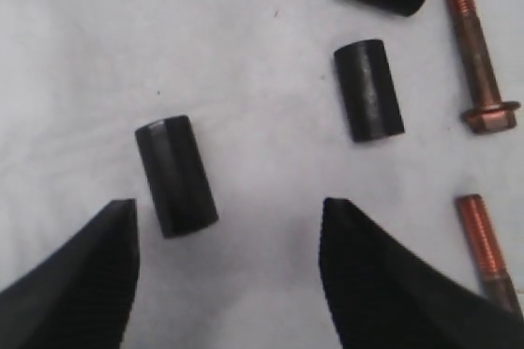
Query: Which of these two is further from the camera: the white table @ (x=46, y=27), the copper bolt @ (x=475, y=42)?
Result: the copper bolt
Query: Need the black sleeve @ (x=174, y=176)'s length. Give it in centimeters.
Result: approx. 3.3 centimeters
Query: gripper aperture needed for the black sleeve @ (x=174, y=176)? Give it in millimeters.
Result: approx. 18 millimeters
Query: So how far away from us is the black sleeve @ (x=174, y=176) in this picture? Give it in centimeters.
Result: approx. 13.2 centimeters
